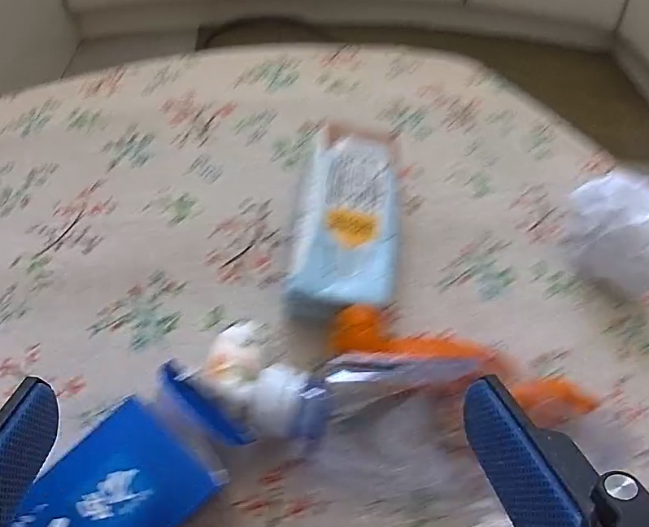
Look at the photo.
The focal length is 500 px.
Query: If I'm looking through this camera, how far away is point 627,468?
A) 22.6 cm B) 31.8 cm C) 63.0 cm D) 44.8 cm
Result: A
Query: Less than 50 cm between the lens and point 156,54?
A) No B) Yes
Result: A
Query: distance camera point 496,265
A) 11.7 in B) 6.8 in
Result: A
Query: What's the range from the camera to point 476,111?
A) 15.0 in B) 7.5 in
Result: A
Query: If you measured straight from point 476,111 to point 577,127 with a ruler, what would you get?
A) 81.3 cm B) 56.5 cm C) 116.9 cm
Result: B
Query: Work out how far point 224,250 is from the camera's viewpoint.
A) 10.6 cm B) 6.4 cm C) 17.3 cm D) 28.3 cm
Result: D
